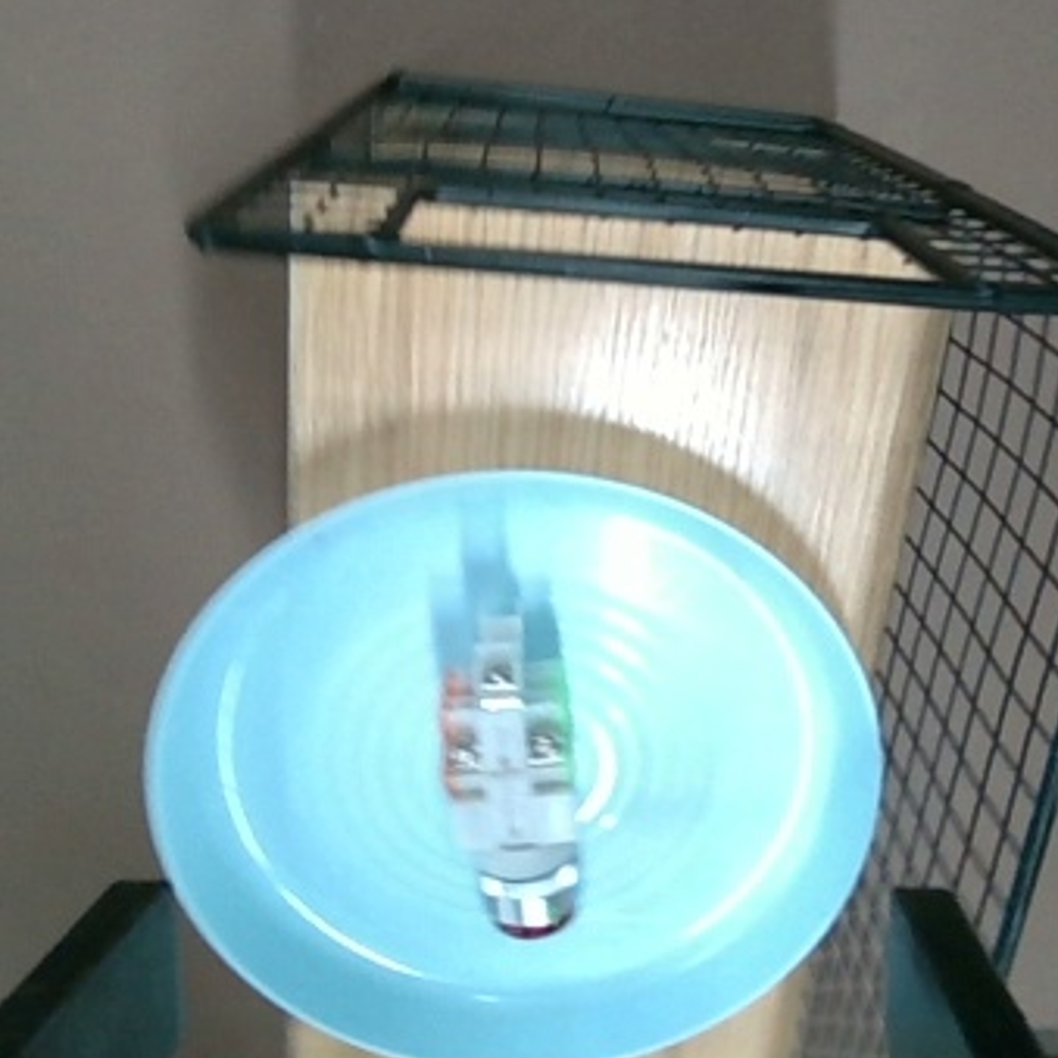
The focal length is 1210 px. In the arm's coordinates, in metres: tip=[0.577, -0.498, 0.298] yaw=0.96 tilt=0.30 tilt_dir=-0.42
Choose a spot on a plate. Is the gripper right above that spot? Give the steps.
Plate: pixel (335, 813)
Where the gripper would land: (530, 535)
Error right in the picture: about -0.055 m
Error up in the picture: about -0.081 m
Picture right, in the arm's axes = (cos(yaw), sin(yaw)) = (cos(0.96), sin(0.96)) = (0.574, 0.819)
Picture up, in the arm's axes = (-sin(yaw), cos(yaw)) = (-0.819, 0.574)
Move = error right * picture right + error up * picture up = -0.055 * (0.574, 0.819) + (-0.081) * (-0.819, 0.574) = (0.035, -0.092) m
Goal = tip + move = (0.577, -0.498) + (0.035, -0.092) = (0.612, -0.590) m
Length of the move = sqrt(0.035^2 + (-0.092)^2) = 0.098 m
Lined up (within 0.02 m)? 0.098 >= 0.02, so no
